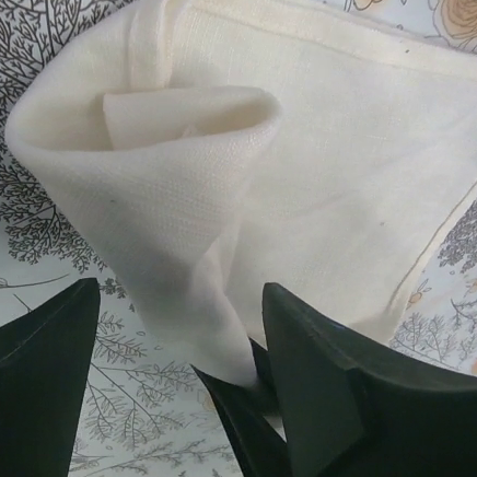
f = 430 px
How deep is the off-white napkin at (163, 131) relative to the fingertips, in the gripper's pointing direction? 3.1 centimetres
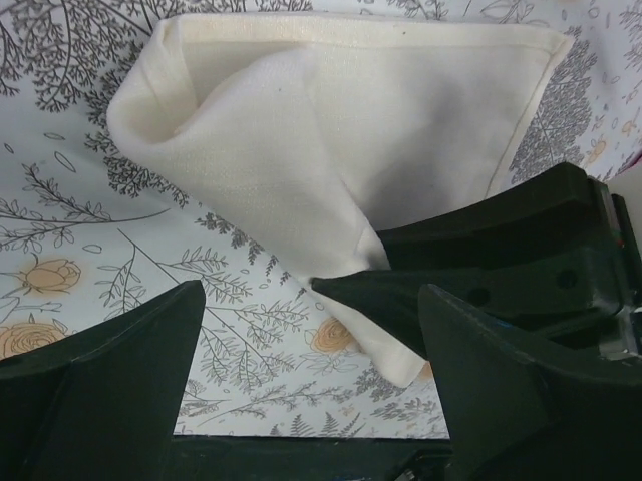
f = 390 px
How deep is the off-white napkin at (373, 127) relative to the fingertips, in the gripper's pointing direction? 8.1 centimetres
